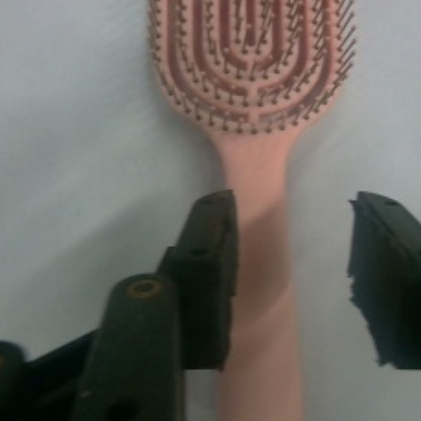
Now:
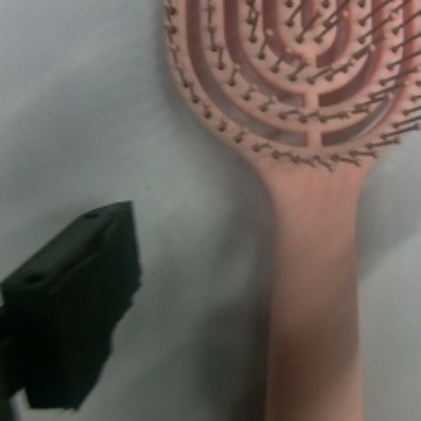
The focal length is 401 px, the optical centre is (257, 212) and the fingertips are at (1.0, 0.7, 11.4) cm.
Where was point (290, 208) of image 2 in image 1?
[233, 165]
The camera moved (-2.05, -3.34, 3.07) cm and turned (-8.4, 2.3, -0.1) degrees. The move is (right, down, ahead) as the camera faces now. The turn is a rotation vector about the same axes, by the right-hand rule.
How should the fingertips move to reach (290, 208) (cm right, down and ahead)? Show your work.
In image 1: (233, 165)
Lens distortion: small
With the camera's turn undone = (233, 165) rotated by (8.4, -2.3, 0.1) degrees = (216, 104)
Parallax in y = 104 − 208 = -104 px
Pixels from centre = 104 − 212 = -108 px
Depth = (focal length × move down − pixels from centre × move ahead) ÷ parallax = (401 × (-3.34) − (-108) × 3.07) ÷ (-104) = (-1339.34 − (-331.56)) ÷ (-104) = -1007.78 ÷ (-104) = 9.7 cm
Right of the camera = (x − centre x) × depth ÷ focal length = (290 − 257) × 9.7 ÷ 401 = 0.8 cm
Down from the camera = (y − centre y) × depth ÷ focal length = (208 − 212) × 9.7 ÷ 401 = -0.1 cm
From the fingertips = (right, down, depth) − fingertips = (0.8, -0.1, 9.7) − (1.0, 0.7, 11.4) = (-0.2, -0.8, -1.7) cm
If I closed now, would that point be between the fingertips? maybe
